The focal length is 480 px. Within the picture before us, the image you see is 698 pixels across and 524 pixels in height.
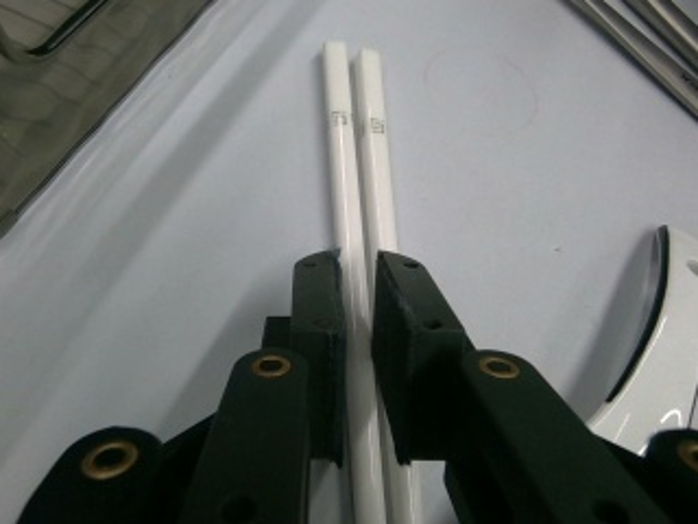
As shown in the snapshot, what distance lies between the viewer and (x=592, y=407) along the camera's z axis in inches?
4.82

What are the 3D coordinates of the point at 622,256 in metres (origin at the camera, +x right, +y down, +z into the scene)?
(0.080, -0.002, 0.144)

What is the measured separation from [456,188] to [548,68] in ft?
0.222

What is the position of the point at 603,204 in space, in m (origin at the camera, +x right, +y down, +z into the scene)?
(0.078, -0.018, 0.151)

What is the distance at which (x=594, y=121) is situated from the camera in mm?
166

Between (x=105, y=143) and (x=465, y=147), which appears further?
(x=465, y=147)

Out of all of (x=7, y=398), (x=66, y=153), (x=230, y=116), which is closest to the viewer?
(x=7, y=398)

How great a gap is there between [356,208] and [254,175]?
1.20 inches

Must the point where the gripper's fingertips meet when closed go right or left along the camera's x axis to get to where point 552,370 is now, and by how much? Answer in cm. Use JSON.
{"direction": "right", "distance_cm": 5.1}

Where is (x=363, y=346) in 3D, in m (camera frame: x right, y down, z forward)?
(0.003, 0.017, 0.098)

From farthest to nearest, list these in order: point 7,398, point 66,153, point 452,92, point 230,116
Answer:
point 452,92, point 230,116, point 66,153, point 7,398

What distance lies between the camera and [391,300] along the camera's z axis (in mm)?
86

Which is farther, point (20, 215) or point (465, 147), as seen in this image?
point (465, 147)

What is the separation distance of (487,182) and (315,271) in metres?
0.077

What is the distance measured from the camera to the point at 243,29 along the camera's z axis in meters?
0.155

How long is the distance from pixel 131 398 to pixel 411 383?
65 mm

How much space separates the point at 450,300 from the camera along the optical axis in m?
0.128

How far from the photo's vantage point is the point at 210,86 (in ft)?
0.469

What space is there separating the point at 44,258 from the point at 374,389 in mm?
86

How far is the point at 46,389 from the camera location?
10.0cm

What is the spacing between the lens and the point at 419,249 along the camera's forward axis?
13.3 cm

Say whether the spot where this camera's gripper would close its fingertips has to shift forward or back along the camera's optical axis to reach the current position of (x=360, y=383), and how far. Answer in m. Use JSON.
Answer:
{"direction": "back", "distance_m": 0.019}

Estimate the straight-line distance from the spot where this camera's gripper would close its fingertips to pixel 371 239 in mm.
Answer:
17

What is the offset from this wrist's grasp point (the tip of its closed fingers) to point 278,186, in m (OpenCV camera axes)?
(-0.021, -0.029, 0.019)

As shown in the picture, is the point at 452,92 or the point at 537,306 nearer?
the point at 537,306

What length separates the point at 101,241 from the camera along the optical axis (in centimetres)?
11.6

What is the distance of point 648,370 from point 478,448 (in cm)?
7.4
